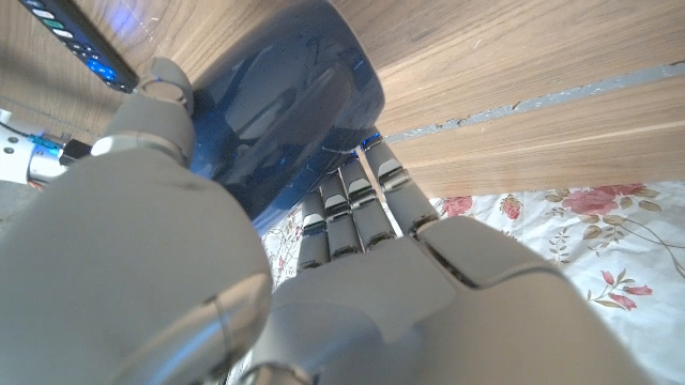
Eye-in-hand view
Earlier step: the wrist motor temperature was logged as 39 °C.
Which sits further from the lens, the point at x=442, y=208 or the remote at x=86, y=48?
the point at x=442, y=208
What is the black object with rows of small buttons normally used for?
controlling a device from afar
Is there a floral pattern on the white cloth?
Yes, the white cloth has a floral pattern on it.
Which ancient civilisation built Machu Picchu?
the Inca
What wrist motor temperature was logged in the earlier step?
39 °C
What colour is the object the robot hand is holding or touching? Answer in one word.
Blue
